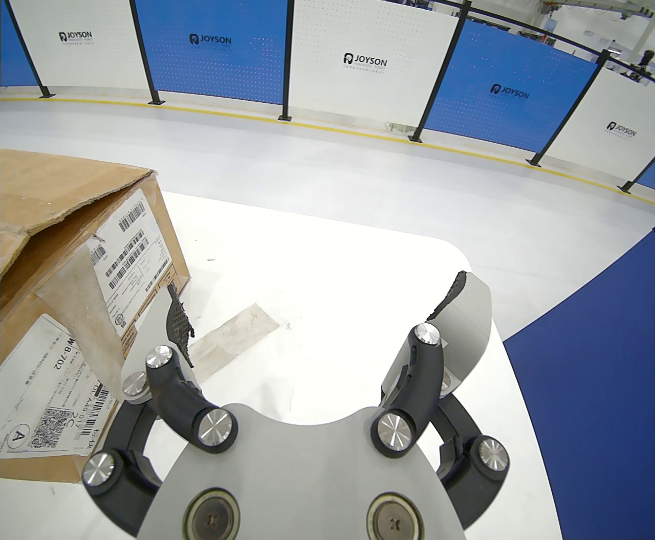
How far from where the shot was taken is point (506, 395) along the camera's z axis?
0.302 metres

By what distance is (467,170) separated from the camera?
2.337 meters

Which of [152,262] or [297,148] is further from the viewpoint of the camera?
[297,148]

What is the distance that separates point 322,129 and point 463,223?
1.665 meters

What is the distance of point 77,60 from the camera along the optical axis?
227.7 centimetres

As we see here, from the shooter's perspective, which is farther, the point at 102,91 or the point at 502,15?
the point at 102,91

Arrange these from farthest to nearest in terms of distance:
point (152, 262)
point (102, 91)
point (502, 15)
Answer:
point (102, 91) > point (502, 15) > point (152, 262)

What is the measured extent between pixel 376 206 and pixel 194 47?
7.542ft

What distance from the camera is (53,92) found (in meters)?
2.485

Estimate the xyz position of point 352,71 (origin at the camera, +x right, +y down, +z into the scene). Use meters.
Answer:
(0.372, -1.813, 2.235)

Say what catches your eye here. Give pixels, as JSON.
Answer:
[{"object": "box", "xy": [77, 287]}]

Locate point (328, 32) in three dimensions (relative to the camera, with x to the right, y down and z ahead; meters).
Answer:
(0.134, -2.022, 2.040)

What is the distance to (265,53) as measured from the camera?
7.179 ft

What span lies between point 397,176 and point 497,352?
6.401 ft

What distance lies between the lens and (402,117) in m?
2.488

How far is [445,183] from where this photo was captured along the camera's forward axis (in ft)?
6.826

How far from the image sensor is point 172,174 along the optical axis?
164.4cm

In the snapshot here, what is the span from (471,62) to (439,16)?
499mm
